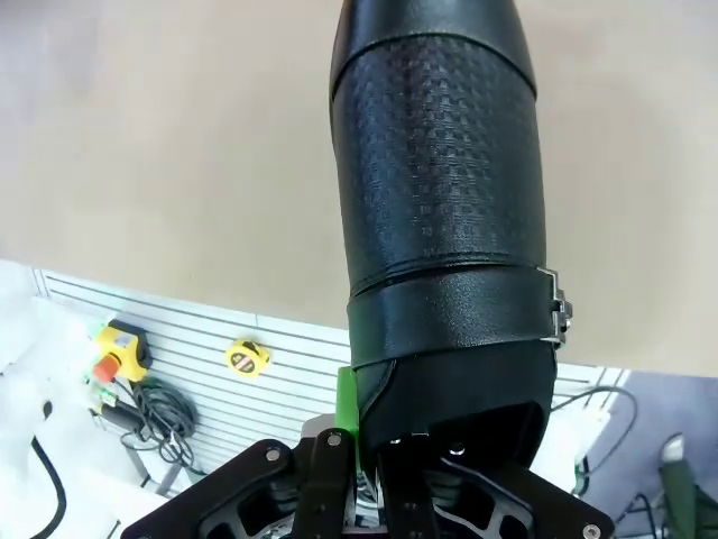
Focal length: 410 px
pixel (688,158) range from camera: 8.7 inches
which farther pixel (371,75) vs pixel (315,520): pixel (371,75)
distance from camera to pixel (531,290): 4.3 inches
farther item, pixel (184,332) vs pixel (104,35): pixel (184,332)
